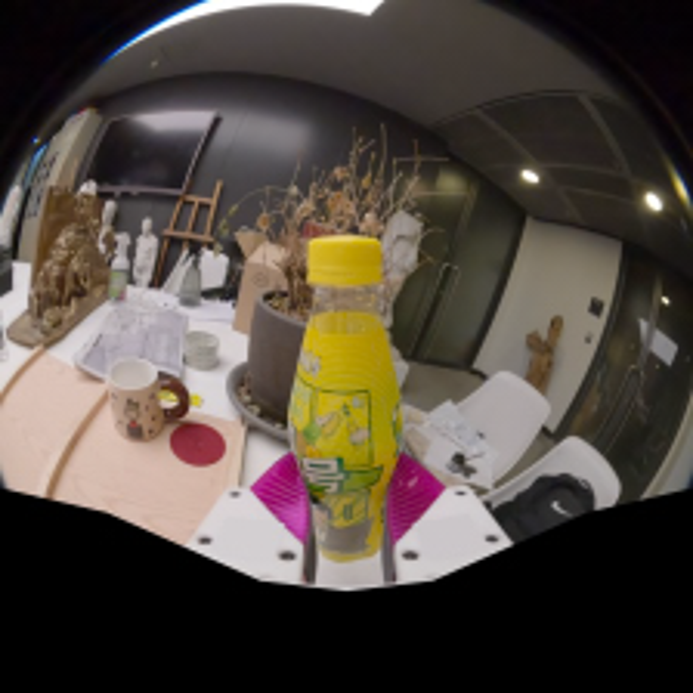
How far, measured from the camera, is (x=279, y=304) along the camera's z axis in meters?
0.490

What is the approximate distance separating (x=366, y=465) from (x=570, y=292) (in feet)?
12.434

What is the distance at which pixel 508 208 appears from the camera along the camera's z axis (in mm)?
2961

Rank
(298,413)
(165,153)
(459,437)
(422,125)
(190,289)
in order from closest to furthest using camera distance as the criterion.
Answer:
(298,413) → (190,289) → (459,437) → (165,153) → (422,125)

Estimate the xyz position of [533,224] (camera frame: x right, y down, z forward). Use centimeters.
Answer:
(280.9, -182.6, 302.1)

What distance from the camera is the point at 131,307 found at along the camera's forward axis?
0.621 m

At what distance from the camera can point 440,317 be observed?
3295 mm

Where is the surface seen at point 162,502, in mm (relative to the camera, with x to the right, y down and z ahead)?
(-226, 192, 226)

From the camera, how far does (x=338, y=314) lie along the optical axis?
0.097 meters

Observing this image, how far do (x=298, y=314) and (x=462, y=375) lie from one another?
142.69 inches

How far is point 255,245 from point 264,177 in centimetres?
178.9

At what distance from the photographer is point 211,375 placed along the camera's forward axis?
0.527m

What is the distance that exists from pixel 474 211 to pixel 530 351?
1967 millimetres

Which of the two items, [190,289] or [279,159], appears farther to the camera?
[279,159]

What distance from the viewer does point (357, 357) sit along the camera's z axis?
0.099 meters

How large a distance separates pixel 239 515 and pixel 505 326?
13.514 feet

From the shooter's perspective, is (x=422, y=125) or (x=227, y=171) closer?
(x=227, y=171)

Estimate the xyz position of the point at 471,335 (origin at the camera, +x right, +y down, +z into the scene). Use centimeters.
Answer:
(180.1, -14.5, 362.5)

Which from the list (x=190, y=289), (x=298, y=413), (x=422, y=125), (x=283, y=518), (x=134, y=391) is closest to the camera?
(x=283, y=518)

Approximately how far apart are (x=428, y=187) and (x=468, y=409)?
242.1 centimetres

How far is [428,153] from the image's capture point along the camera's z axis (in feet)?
7.549

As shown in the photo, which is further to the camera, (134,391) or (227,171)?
(227,171)

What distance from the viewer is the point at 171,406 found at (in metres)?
0.386
